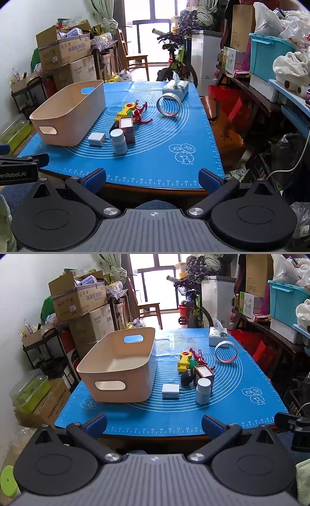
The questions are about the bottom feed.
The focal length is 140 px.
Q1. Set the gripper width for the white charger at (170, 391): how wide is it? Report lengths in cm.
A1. ~4.6 centimetres

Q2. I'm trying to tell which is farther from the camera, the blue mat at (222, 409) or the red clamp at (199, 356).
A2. the red clamp

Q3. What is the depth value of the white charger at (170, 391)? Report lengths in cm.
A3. ~37.5 centimetres

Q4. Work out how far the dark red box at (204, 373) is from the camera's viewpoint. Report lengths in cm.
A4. ~36.6 centimetres

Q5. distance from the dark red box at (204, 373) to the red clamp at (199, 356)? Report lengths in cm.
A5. ~12.4 centimetres

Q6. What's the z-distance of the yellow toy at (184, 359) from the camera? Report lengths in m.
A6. ~0.491 metres

